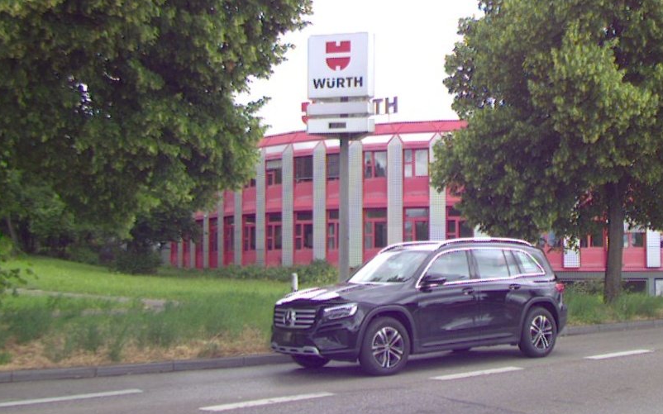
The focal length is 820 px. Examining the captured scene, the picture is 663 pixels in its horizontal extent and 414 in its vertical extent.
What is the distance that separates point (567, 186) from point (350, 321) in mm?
10921

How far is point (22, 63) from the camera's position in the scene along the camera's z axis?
10425 millimetres

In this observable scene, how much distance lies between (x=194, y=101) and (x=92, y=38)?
10.4 ft

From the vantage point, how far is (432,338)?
10.3 m

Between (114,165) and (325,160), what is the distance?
30.1 meters

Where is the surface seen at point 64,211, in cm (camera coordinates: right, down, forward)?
(-462, 8, 1459)

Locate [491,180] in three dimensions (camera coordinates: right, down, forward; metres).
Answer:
(3.77, -0.59, 19.00)

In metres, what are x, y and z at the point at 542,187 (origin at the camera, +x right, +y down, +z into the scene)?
(4.80, -0.41, 18.35)

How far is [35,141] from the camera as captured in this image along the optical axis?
1319 cm

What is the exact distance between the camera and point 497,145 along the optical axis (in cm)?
1905

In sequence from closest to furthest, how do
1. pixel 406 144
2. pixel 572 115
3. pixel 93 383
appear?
pixel 93 383, pixel 572 115, pixel 406 144

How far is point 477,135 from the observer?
1899 centimetres

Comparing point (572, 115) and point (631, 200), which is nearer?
point (572, 115)

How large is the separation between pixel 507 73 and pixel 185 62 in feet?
32.2

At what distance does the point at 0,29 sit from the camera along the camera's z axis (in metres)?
9.31

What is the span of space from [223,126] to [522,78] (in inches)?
354

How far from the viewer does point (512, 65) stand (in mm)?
19332

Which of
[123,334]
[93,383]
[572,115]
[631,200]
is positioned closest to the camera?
[93,383]

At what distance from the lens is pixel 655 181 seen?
1977 centimetres

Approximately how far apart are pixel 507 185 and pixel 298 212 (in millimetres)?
27602

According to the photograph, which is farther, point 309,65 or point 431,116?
point 431,116

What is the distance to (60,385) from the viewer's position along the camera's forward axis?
9.66 metres

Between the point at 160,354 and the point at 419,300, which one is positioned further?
the point at 160,354
